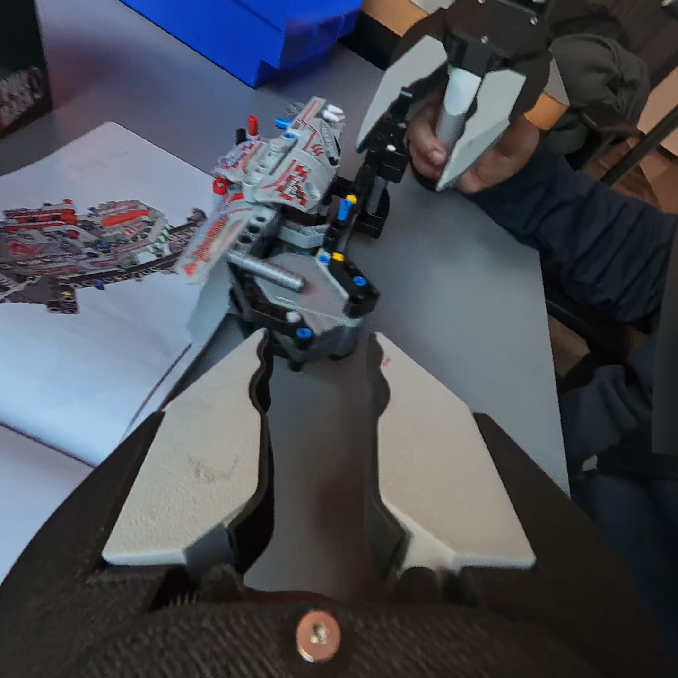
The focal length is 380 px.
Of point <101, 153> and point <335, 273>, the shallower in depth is point <335, 273>.
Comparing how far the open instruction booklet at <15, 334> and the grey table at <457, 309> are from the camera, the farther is the grey table.
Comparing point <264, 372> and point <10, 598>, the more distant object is point <264, 372>.
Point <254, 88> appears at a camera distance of 0.351 metres.
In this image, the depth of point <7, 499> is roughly 0.106 metres.
